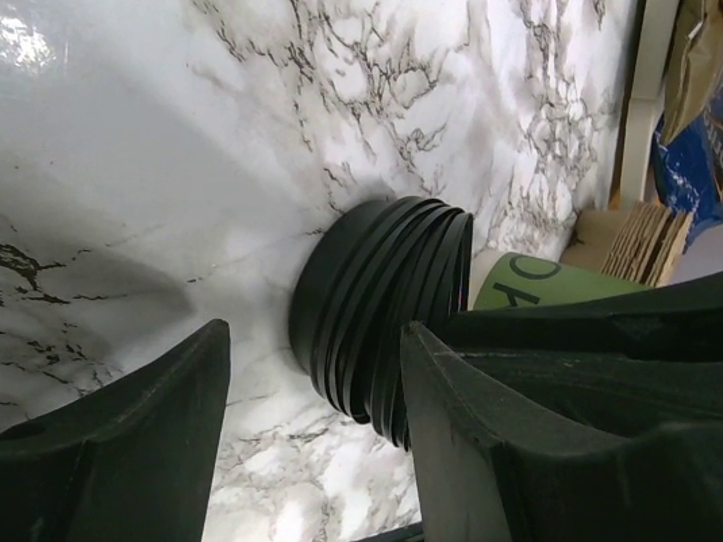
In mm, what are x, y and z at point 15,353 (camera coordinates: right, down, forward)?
(-77, 18, 114)

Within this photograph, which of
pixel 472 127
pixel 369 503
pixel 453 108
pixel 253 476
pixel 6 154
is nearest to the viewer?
pixel 6 154

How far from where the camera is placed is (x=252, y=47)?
5.38 inches

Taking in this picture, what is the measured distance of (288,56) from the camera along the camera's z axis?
14.8 centimetres

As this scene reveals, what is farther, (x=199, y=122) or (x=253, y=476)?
(x=253, y=476)

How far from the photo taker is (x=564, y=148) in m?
0.396

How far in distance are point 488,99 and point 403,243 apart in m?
0.123

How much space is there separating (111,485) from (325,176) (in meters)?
0.129

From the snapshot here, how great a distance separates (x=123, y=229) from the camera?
0.411ft

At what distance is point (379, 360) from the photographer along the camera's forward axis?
0.172m

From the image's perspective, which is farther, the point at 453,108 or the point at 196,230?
the point at 453,108

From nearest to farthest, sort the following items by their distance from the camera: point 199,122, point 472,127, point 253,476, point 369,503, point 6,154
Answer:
1. point 6,154
2. point 199,122
3. point 253,476
4. point 472,127
5. point 369,503

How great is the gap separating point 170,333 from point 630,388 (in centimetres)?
12.3

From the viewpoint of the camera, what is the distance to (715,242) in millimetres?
829

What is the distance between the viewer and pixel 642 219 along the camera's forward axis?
1.537 ft

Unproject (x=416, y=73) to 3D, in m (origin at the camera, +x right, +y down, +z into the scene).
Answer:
(0.021, -0.076, 0.204)

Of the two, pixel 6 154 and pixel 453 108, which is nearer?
pixel 6 154

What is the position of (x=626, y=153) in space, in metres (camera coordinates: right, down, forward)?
(0.265, -0.118, 0.536)

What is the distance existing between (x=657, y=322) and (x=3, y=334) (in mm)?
165

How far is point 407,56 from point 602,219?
14.37 inches

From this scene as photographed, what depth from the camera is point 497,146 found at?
0.294 metres

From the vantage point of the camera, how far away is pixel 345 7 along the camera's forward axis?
16.0 centimetres

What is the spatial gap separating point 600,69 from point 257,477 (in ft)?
1.225
